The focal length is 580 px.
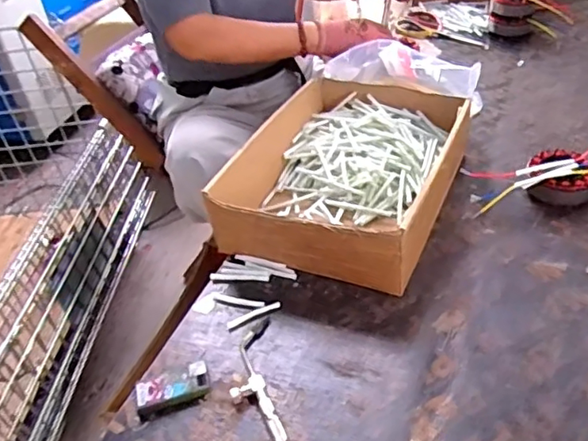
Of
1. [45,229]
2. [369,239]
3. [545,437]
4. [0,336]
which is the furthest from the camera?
[45,229]

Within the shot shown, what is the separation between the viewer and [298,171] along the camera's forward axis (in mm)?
796

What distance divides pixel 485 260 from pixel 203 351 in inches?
12.82

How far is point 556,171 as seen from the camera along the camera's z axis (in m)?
0.702

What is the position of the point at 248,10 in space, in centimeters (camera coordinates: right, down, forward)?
(-8.4, -39.0, 107.3)

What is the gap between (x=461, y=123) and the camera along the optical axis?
2.387 ft

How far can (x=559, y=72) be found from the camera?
986 millimetres

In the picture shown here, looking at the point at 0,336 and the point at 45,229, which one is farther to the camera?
the point at 45,229

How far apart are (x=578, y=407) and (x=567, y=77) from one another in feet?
2.189

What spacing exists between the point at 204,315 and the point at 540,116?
0.603 m

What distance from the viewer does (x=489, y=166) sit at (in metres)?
0.786

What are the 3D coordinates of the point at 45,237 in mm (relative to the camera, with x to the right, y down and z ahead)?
(-478, 32, 1173)

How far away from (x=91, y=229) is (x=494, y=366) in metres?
1.009

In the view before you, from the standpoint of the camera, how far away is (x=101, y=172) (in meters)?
1.397

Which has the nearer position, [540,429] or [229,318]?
[540,429]

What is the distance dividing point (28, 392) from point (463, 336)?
2.767ft

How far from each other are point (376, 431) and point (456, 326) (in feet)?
0.462

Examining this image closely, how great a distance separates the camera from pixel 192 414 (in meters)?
0.549

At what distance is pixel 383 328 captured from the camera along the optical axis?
592 millimetres

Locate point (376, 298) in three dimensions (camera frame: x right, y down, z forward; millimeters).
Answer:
(90, 84, 623)

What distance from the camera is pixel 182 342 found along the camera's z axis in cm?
61.6

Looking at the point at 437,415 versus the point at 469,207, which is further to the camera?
the point at 469,207

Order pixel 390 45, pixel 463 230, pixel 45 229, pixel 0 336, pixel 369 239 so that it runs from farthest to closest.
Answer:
pixel 45 229 > pixel 0 336 > pixel 390 45 > pixel 463 230 > pixel 369 239
